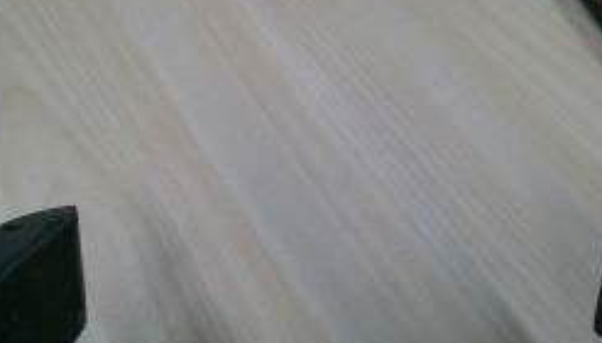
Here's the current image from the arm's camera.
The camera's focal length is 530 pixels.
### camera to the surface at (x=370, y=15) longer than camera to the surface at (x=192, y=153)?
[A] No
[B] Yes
B

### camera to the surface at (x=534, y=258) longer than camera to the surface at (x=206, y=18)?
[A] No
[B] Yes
A

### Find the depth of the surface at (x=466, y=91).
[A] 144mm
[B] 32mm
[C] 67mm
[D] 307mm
A

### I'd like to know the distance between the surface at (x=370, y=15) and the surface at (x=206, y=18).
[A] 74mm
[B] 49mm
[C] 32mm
B

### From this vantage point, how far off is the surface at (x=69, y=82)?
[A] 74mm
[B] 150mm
B

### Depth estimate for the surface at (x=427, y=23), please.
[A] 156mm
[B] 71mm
A

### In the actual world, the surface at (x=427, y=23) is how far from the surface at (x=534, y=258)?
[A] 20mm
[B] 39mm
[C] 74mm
C

